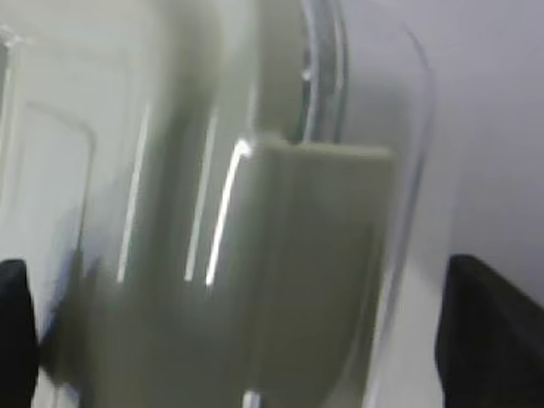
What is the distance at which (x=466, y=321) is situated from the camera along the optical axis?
10.8cm

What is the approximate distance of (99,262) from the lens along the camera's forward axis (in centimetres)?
10.8

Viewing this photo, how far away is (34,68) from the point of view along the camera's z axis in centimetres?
12.7

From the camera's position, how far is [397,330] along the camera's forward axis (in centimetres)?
14.7

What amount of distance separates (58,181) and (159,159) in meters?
0.030

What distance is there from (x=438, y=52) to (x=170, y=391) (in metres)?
0.081

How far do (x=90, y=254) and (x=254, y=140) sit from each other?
36 mm

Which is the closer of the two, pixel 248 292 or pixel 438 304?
pixel 248 292

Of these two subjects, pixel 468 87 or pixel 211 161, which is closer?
pixel 211 161

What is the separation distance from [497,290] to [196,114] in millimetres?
49

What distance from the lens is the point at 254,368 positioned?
0.098 meters

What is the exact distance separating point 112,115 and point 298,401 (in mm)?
49

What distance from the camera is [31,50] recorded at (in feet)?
0.417

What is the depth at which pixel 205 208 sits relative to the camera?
96 mm

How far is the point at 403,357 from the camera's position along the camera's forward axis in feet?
0.480

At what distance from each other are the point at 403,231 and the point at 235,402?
0.060 metres

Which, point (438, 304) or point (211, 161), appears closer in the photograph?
point (211, 161)

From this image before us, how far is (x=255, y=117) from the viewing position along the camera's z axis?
92mm

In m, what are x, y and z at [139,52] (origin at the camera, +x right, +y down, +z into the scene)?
(-0.019, -0.021, 0.100)

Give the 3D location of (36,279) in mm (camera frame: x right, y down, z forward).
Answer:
(-41, 13, 125)

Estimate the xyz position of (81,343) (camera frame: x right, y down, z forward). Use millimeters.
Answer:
(-29, 22, 113)
